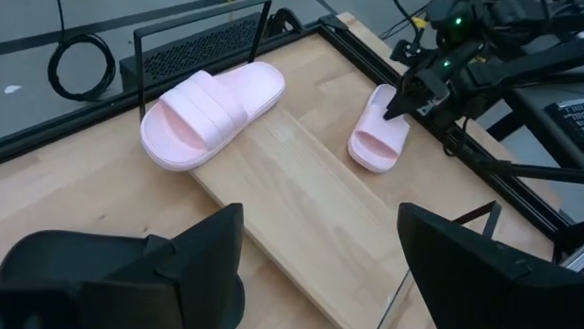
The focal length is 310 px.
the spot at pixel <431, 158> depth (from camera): 69 cm.
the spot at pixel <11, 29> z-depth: 152 cm.
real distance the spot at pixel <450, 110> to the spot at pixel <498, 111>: 51 cm.
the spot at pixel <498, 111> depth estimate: 104 cm.
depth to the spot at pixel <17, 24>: 154 cm.
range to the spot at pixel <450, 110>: 69 cm.
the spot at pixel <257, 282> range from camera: 40 cm.
